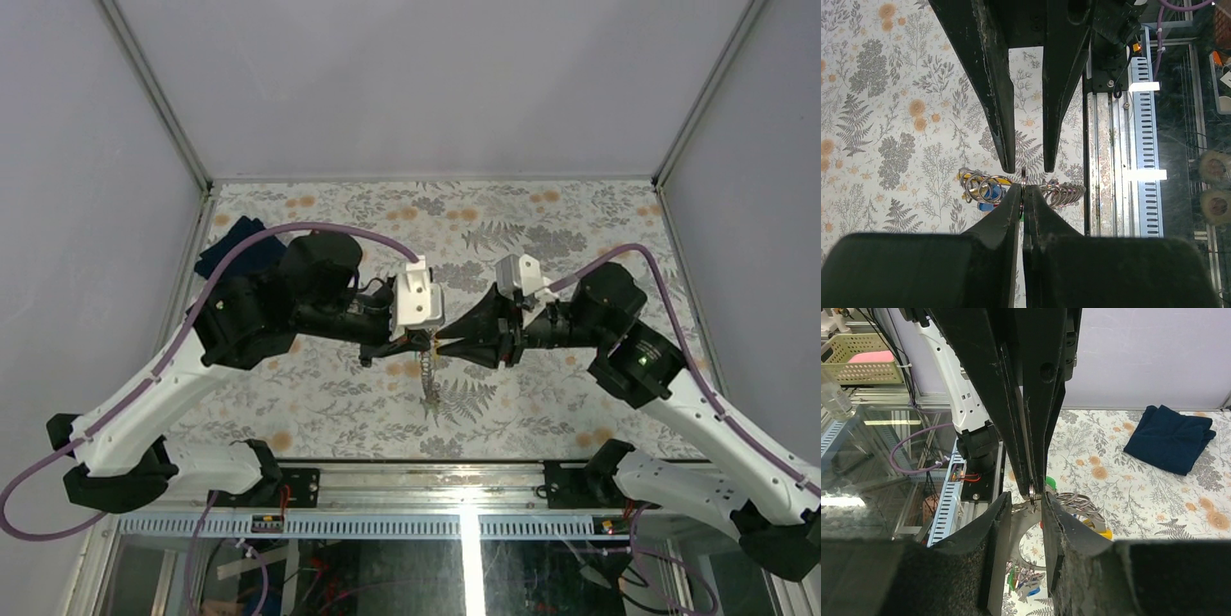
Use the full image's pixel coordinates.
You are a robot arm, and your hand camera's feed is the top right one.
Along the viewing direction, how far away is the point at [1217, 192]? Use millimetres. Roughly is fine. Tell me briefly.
Somewhere near 446 millimeters.

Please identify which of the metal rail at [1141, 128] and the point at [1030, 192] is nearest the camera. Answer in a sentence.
The point at [1030, 192] is closest.

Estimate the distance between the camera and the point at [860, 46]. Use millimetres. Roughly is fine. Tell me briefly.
613 millimeters or so.

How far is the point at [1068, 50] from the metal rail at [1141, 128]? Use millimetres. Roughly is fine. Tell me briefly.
436 millimeters or so.

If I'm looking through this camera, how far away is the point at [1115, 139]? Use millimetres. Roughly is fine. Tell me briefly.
Roughly 489 millimeters.

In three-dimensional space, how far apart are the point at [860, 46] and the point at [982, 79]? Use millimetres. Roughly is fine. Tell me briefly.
Best guess: 685 millimeters.

